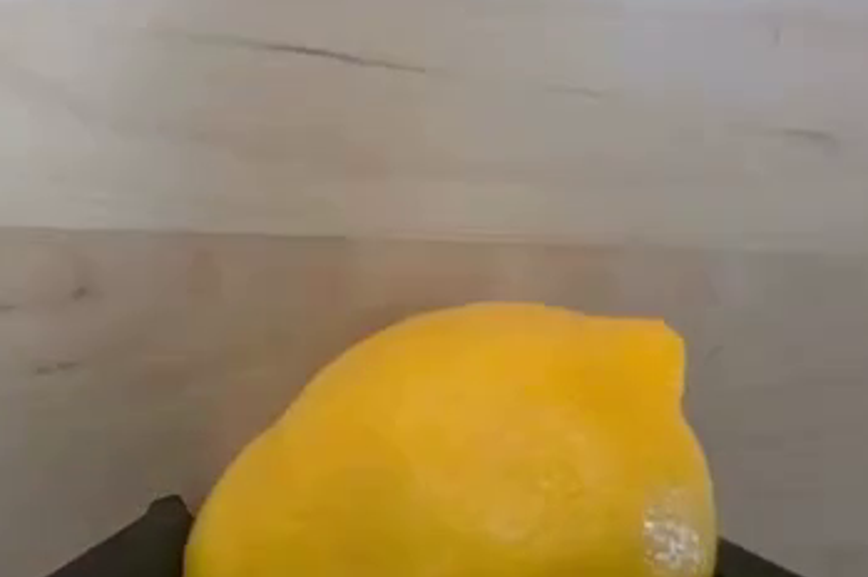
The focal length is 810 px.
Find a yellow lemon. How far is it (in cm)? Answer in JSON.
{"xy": [453, 548], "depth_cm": 7.5}
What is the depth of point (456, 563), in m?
0.075
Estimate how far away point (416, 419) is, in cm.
7.8
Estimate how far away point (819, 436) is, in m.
0.121
